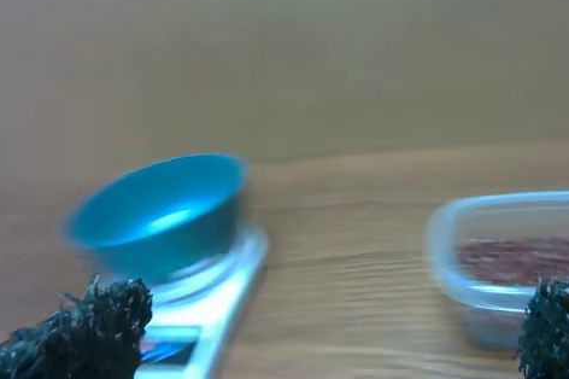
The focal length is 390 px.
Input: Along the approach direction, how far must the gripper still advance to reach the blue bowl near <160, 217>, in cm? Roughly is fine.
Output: About 31 cm
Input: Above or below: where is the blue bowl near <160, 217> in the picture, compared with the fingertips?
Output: Above
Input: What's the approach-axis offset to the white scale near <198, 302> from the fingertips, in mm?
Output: About 193 mm
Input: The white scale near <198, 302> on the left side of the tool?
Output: Yep
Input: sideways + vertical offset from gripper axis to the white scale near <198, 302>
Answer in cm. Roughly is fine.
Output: Left 13 cm, down 19 cm
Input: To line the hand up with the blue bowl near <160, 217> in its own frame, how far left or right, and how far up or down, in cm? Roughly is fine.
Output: Left 21 cm, down 18 cm
